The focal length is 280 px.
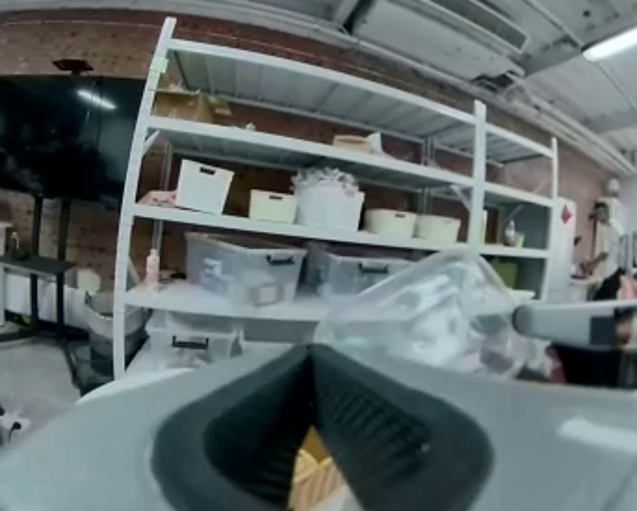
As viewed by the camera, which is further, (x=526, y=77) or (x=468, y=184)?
(x=526, y=77)

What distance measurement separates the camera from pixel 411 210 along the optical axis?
224.0 centimetres

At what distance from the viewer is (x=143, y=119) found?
1.053m

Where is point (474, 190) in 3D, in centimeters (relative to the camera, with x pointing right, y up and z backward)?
(100.4, 39.0, -165.2)

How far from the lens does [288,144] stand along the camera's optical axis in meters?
1.261

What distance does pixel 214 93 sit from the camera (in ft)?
5.355

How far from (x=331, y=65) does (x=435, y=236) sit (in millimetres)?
1503

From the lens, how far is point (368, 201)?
83.61 inches

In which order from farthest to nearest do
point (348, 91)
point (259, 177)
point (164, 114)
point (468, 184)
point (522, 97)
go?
point (522, 97), point (259, 177), point (468, 184), point (348, 91), point (164, 114)

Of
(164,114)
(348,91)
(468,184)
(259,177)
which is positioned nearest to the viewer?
(164,114)

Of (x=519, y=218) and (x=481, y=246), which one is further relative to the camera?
(x=519, y=218)

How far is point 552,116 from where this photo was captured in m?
2.398

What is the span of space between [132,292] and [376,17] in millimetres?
2271

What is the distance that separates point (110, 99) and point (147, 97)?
317 mm

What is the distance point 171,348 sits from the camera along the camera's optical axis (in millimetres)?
1196

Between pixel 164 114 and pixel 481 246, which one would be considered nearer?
pixel 164 114

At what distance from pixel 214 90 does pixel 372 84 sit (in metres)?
1.032

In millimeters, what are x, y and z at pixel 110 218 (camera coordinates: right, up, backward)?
(-1392, 210, -1594)

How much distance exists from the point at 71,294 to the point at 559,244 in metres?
3.869

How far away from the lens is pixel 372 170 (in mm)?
1567

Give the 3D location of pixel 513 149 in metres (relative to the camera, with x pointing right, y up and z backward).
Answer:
(1.610, 0.809, -1.949)

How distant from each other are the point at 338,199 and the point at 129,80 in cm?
130.1

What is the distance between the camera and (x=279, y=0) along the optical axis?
172.9 cm
